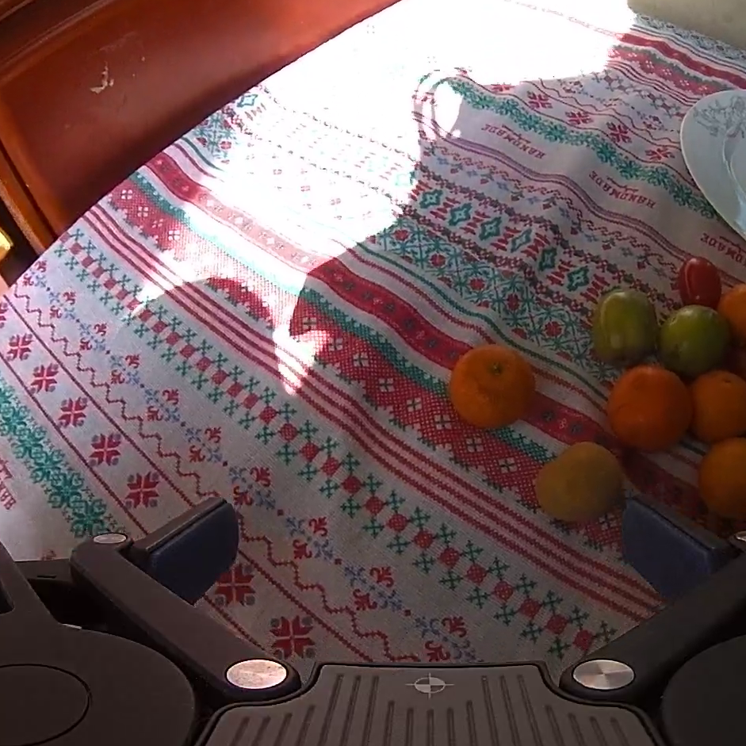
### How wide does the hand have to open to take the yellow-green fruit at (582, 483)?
31 millimetres, roughly.

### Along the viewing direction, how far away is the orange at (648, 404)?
I'd say 205 millimetres.

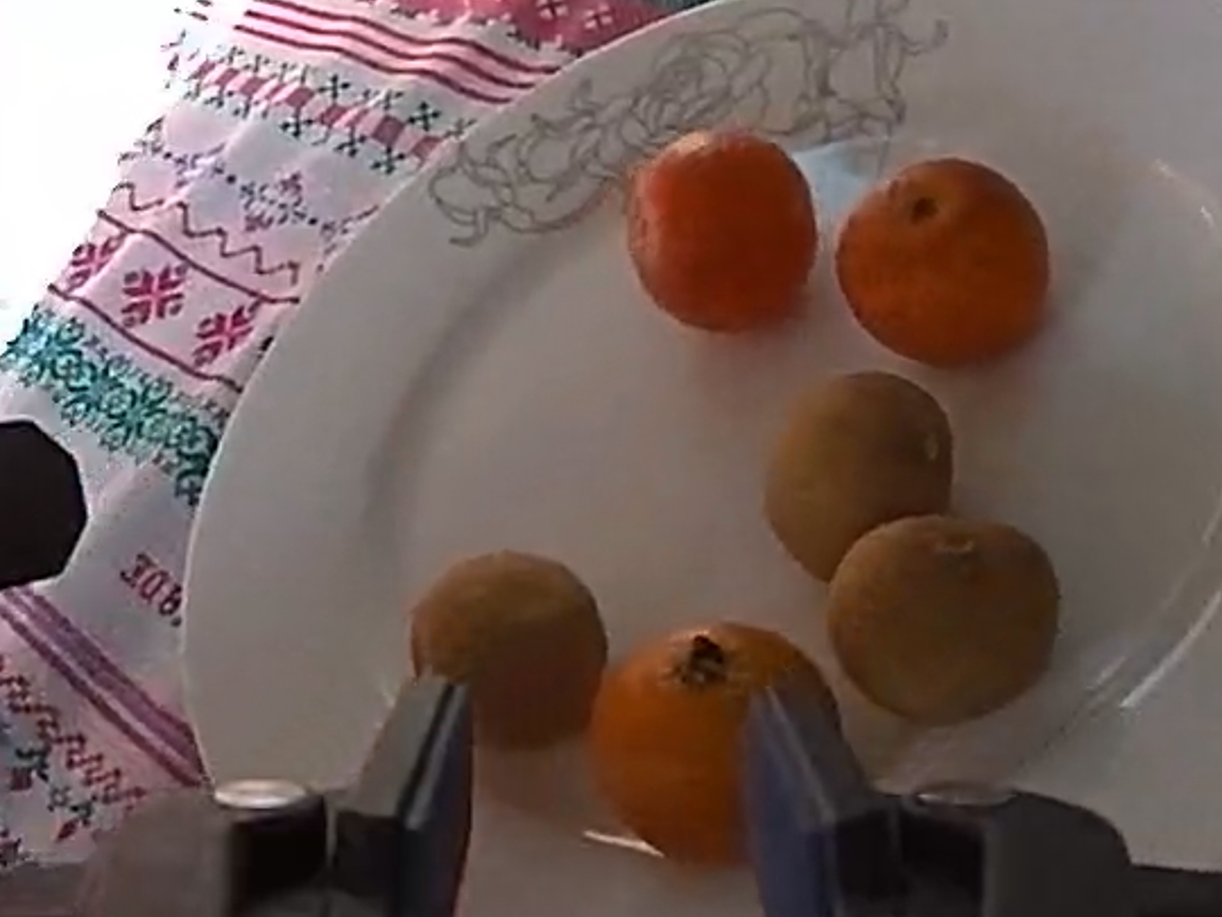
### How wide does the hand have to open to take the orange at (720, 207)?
29 millimetres, roughly.

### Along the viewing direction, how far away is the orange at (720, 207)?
I'd say 260 millimetres.

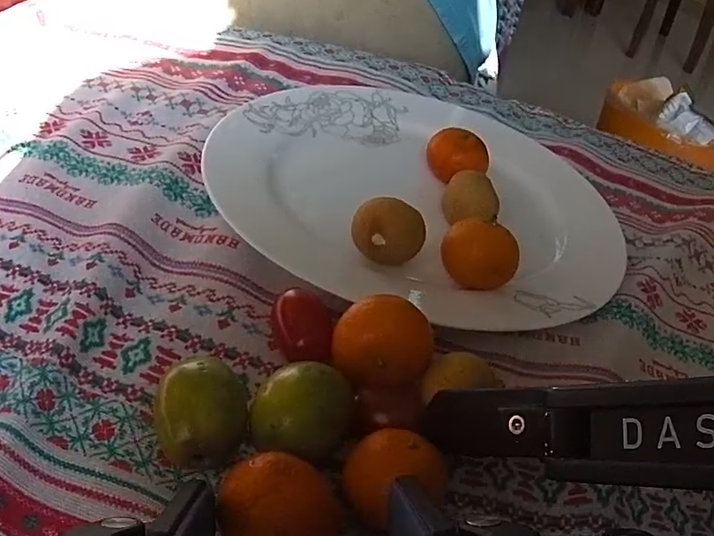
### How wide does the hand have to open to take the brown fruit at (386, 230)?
29 millimetres, roughly.

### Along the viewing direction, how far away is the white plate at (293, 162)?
I'd say 311 millimetres.

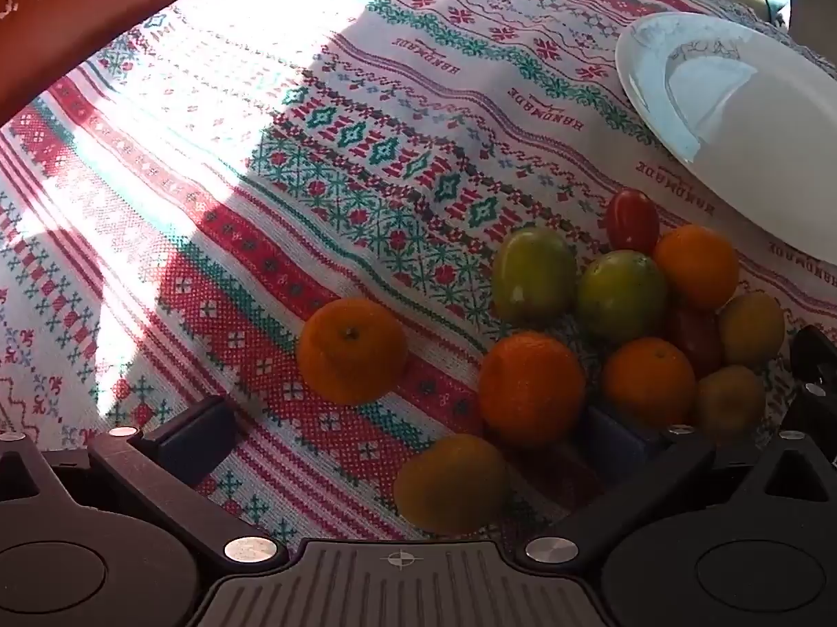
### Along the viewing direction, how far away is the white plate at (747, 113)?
I'd say 227 millimetres.

